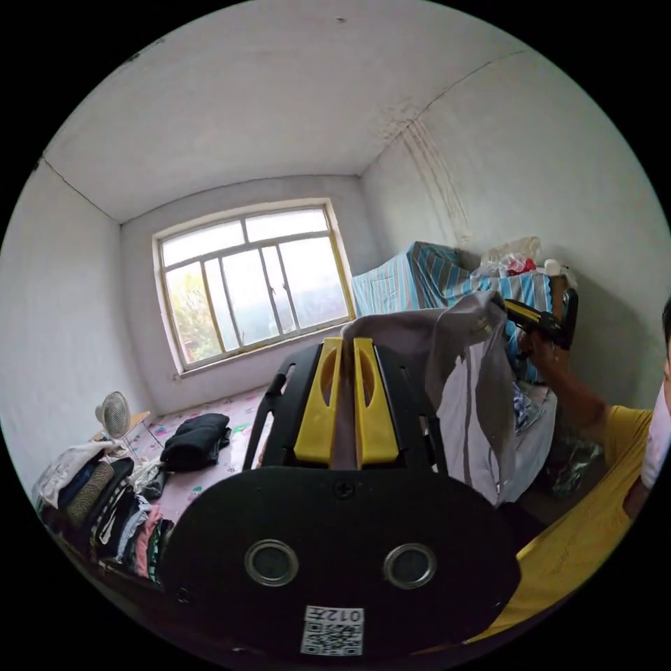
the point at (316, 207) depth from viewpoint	256.5 centimetres
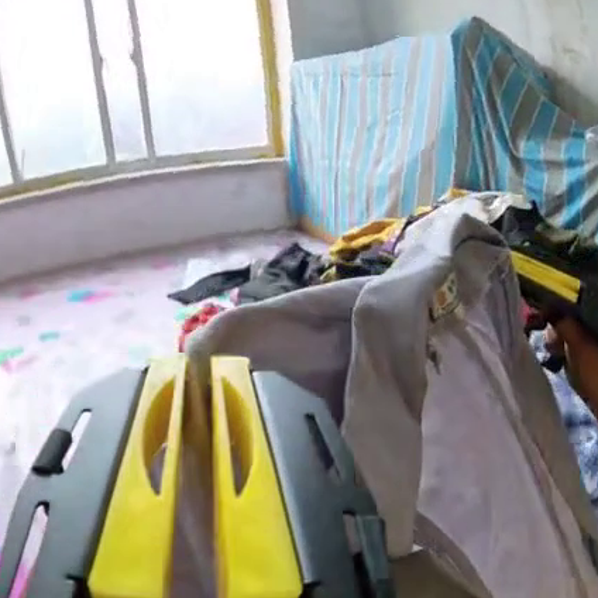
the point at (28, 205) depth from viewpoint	171.1 centimetres
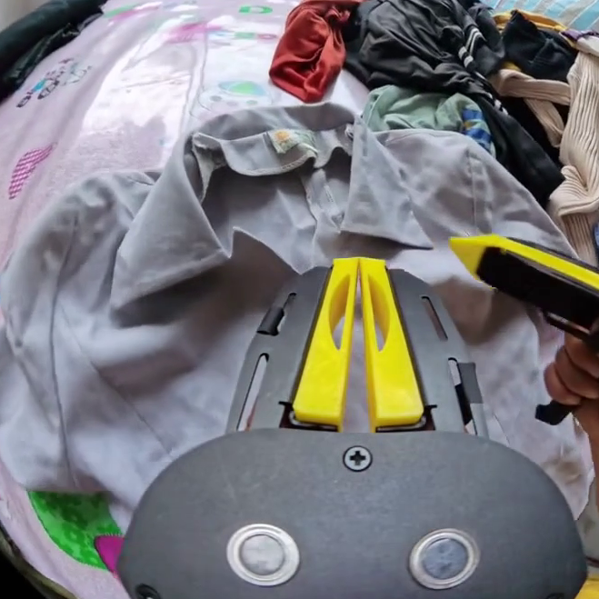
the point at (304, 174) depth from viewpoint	24.6 centimetres
